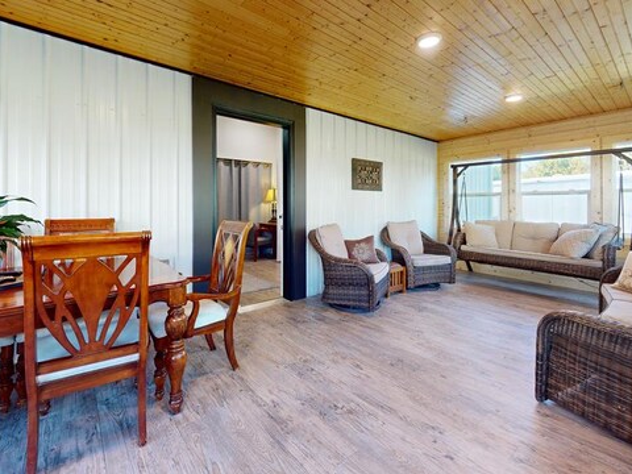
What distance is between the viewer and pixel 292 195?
4.11 meters

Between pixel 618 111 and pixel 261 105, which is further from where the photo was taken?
pixel 618 111

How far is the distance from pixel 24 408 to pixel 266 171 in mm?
6496

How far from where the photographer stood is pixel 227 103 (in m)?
3.42

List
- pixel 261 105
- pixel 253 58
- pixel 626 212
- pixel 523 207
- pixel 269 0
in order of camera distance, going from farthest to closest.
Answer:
pixel 523 207 → pixel 626 212 → pixel 261 105 → pixel 253 58 → pixel 269 0

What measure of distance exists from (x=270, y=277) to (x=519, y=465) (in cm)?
424

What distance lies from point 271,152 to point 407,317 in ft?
17.8

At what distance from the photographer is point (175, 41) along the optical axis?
2.57 meters

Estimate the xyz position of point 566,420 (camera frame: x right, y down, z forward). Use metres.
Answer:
(1.36, 1.00, 1.85)

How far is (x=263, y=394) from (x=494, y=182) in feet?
17.9

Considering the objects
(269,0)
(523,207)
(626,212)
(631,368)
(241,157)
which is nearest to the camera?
(631,368)

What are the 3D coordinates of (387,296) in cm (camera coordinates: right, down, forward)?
(92, 78, 432)

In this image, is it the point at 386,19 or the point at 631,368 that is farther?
the point at 386,19

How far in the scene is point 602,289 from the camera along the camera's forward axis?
10.1 ft

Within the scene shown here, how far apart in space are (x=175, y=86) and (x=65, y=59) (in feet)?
2.80

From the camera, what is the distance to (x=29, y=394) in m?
1.31

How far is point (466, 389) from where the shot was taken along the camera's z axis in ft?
7.08

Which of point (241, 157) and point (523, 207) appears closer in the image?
point (523, 207)

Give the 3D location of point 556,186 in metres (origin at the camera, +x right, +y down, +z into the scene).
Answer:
(3.70, -0.78, 5.22)

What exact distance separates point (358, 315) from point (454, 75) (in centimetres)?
263

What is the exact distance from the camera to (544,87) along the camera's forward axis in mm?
3665

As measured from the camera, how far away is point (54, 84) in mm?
2452

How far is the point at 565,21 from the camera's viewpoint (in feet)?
7.81
